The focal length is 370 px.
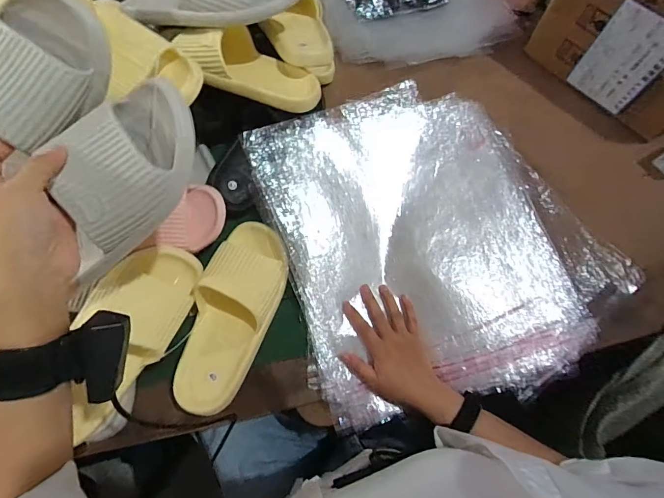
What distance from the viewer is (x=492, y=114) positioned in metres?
0.677

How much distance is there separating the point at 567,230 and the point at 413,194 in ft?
0.821

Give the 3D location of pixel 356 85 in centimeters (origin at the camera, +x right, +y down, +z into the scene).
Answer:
(4.4, -29.4, 67.3)

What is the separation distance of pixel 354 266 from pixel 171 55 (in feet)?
1.200

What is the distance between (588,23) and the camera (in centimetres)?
59.1

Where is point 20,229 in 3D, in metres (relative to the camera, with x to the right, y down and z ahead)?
(-0.225, -0.014, 0.271)

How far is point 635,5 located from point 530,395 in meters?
0.555

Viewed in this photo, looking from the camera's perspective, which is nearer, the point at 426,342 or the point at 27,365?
the point at 27,365

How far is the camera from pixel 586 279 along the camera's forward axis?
0.546 m

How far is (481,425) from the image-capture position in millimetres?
451

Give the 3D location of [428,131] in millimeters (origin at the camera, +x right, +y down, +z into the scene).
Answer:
(146, -179, 571)

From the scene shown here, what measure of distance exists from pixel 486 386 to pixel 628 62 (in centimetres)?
54.1

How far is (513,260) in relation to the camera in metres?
0.516

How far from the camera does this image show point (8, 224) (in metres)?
0.268

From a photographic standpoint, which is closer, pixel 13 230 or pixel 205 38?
pixel 13 230

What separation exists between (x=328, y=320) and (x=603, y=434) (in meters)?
0.415

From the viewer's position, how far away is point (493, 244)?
1.718 ft

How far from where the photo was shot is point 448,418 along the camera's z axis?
0.460m

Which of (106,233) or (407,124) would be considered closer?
(106,233)

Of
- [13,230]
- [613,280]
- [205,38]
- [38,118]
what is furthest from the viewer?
[613,280]

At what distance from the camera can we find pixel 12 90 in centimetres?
30.0

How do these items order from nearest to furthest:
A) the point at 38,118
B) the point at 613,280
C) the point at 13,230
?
1. the point at 13,230
2. the point at 38,118
3. the point at 613,280

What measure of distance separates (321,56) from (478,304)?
16.47 inches
